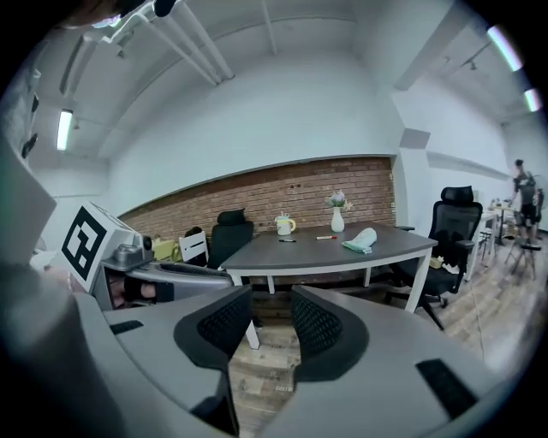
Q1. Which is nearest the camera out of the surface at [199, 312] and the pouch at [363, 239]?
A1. surface at [199, 312]

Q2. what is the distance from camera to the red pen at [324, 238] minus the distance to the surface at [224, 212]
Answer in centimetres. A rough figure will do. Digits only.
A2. -45

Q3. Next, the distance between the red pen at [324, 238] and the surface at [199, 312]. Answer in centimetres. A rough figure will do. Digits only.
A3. 89

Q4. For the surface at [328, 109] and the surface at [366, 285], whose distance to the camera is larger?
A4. surface at [366, 285]

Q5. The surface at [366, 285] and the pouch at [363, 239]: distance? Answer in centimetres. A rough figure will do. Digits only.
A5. 106

